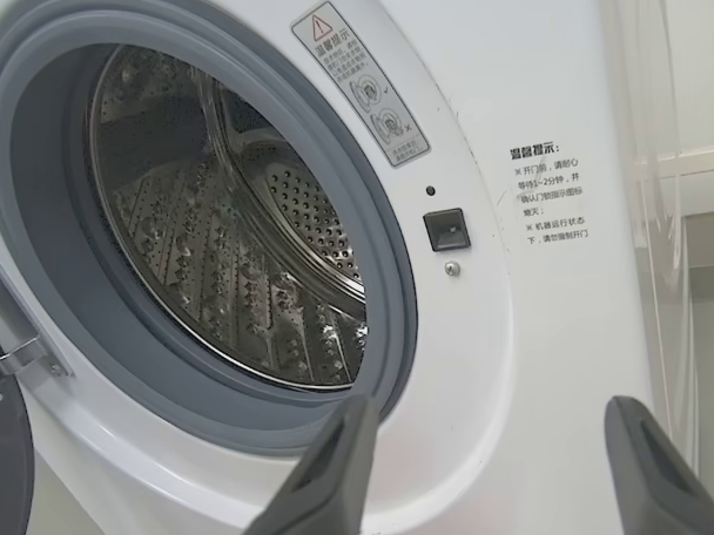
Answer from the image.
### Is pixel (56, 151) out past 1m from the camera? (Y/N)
N

